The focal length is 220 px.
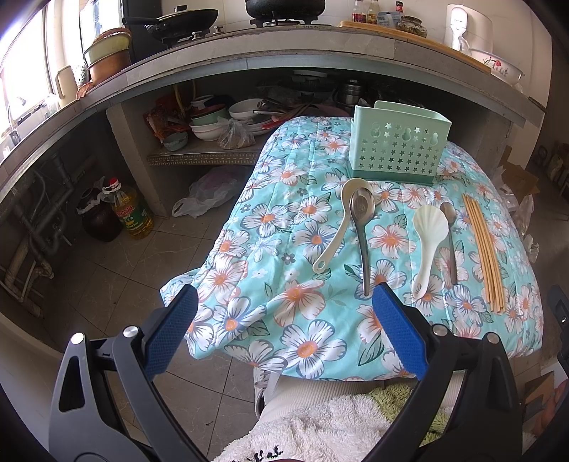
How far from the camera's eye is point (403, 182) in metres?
0.373

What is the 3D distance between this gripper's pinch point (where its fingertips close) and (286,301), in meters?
0.101

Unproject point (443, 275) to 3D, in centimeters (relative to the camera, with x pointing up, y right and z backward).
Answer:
(-6.8, 21.7, -23.9)

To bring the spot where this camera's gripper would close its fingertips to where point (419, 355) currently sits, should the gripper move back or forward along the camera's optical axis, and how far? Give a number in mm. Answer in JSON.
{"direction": "back", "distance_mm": 71}

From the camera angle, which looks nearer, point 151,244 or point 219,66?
point 219,66

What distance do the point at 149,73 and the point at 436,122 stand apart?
2.498 feet

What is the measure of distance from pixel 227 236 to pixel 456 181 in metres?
0.465

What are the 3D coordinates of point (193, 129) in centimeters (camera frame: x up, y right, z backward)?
(39.5, -37.7, -77.6)

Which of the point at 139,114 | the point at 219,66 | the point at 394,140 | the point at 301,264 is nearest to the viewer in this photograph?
the point at 301,264

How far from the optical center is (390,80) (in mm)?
746

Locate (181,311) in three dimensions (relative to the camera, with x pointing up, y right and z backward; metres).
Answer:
(-0.041, -0.050, -0.090)

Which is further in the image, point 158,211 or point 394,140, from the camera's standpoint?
point 158,211

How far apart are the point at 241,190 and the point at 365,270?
0.943m

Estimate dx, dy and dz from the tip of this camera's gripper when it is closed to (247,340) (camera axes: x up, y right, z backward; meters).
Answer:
(-0.087, -0.041, -0.077)

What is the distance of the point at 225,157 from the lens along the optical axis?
2.512 feet

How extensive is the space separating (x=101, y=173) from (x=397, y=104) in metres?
1.351

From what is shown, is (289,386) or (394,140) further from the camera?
(394,140)

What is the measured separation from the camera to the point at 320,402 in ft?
0.603

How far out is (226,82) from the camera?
3.171 feet

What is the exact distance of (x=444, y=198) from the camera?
0.330 metres

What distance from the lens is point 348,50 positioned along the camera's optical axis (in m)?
0.368

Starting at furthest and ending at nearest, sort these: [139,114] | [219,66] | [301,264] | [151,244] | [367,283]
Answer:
[151,244], [139,114], [219,66], [301,264], [367,283]

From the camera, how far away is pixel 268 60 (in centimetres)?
44.8

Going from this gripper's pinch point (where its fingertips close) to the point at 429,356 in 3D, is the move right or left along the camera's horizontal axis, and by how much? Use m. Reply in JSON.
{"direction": "right", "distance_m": 0.052}

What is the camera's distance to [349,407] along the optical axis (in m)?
0.160

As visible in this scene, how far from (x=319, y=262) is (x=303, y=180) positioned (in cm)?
16.4

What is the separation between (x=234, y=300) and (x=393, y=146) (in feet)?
1.126
